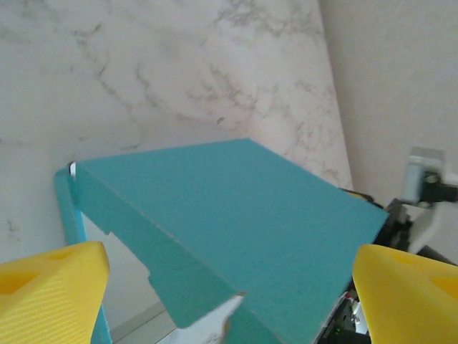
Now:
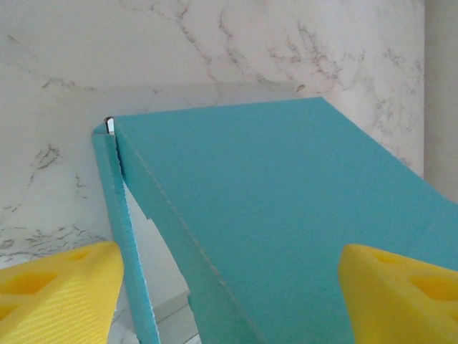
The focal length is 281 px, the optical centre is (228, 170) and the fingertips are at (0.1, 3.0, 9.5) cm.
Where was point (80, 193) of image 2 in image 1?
[14, 236]
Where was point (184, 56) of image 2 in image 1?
[106, 106]
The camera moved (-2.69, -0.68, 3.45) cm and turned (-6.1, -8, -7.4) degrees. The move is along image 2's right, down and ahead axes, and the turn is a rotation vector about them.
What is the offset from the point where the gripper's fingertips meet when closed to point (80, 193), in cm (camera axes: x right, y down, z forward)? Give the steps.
Same point in image 1: (14, 236)
Lens distortion: small, but there's too little parallax to triangulate reliably
Depth by eye ≈ 15.1 cm
Right of the camera = (x - centre x) * depth / focal length = (80 - 228) * 15.1 / 281 = -8.0 cm
Down from the camera = (y - centre y) * depth / focal length = (193 - 170) * 15.1 / 281 = 1.2 cm
From the fingertips = (right, down, depth) - fingertips = (-8.0, 1.2, 15.1) - (0.1, 3.0, 9.5) = (-8.1, -1.8, 5.6) cm
Is that point where the fingertips would close? no
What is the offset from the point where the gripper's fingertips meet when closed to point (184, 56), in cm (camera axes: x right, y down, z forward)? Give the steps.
Same point in image 1: (106, 106)
Lens distortion: small
Without the rotation = (106, 106) rotated by (6.1, 8, 7.4) degrees = (158, 65)
Disparity in x = 158 - 184 = -26 px
Pixels from centre = 158 - 228 = -70 px
Depth = (focal length * move right - pixels from centre * move ahead) / disparity = (281 * (-2.69) - (-70) * 3.45) / (-26) = (-755.89 - (-241.5)) / (-26) = -514.39 / (-26) = 19.8 cm
Right of the camera = (x - centre x) * depth / focal length = (184 - 228) * 19.8 / 281 = -3.1 cm
Down from the camera = (y - centre y) * depth / focal length = (56 - 170) * 19.8 / 281 = -8.0 cm
From the fingertips = (right, down, depth) - fingertips = (-3.1, -8.0, 19.8) - (0.1, 3.0, 9.5) = (-3.2, -11.0, 10.3) cm
Is that point where the fingertips would close? no
